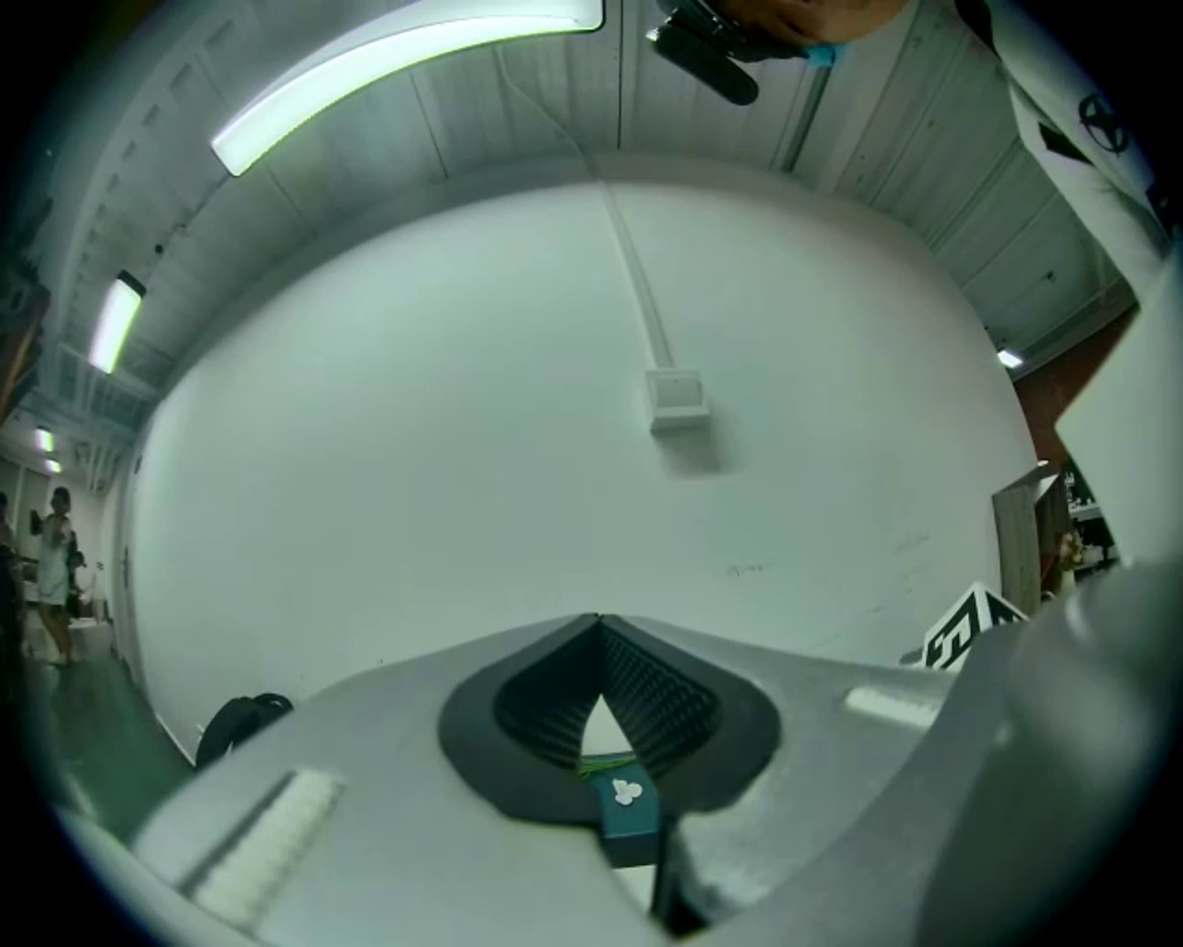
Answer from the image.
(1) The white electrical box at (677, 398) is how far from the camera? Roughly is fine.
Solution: 377 mm
